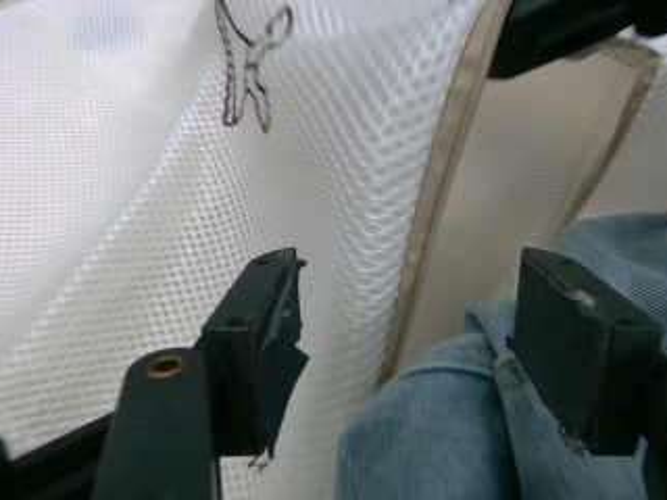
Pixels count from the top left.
- What is the true 3D distance from the spot at [659, 471] to the spot at [467, 59] (centimeters)? Just the number.
= 9.9
- What's the depth to the spot at [574, 203] (centimeters)? Just the number.
= 25.6
- How far apart, point to point, are the spot at [121, 36] and the spot at [17, 196] (centimeters)? Just the number.
= 15.2
- The spot at [17, 196] is further than the spot at [467, 59] by how much (centimeters)? Just the number.
= 13.9
- Between the spot at [659, 471] and the spot at [121, 36], how much farther out is the latter (centimeters)? Just the number.
= 28.0
- Depth check: is the spot at [182, 363] in front of the spot at [665, 173] from the camera's point of view? True or false?
= true
- Let me check the distance from the spot at [665, 173] to the spot at [574, 203]. Give it in centimeters. Just the number.
= 4.8
